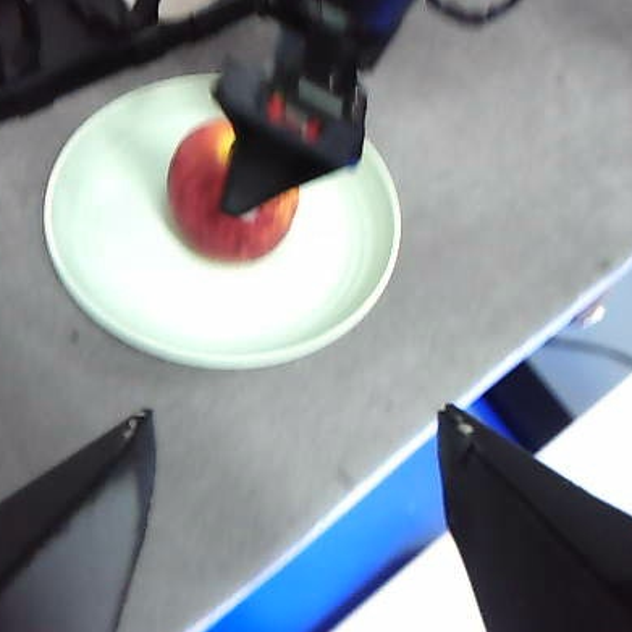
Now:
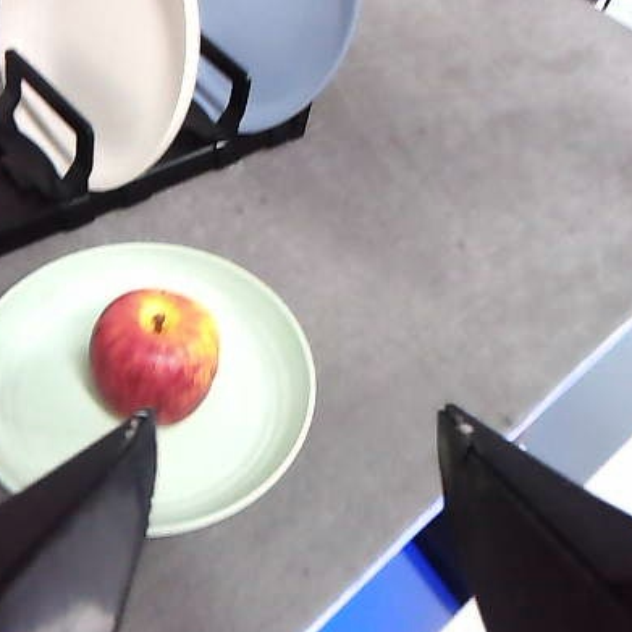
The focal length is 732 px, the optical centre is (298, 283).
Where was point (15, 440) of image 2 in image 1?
[100, 274]
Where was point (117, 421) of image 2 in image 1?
[198, 258]
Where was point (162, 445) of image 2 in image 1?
[244, 282]
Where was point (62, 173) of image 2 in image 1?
[130, 3]
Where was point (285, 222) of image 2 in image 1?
hidden
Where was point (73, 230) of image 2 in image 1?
[144, 63]
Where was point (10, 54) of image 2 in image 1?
out of view
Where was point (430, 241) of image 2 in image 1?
[525, 76]
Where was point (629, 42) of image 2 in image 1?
out of view
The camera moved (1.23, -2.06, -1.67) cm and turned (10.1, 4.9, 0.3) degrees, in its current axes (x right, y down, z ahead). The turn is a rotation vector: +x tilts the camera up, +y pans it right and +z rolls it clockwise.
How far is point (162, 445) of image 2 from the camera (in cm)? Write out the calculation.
In image 1: (244, 282)
Lens distortion: small
Corrected for the turn = (244, 282) rotated by (-10.1, -4.9, -0.3) degrees = (179, 414)
Disparity in y = 414 − 445 = -31 px
Pixels from centre = 414 − 283 = 131 px
Depth = (focal length × move down − pixels from centre × move ahead) ÷ disparity = (732 × (-2.06) − 131 × (-1.67)) ÷ (-31) = (-1507.92 − (-218.77)) ÷ (-31) = -1289.15 ÷ (-31) = 41.6 cm
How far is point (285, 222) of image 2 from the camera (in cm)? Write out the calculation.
In image 1: hidden, so can't triangulate
Depth ≈ 56.8 cm
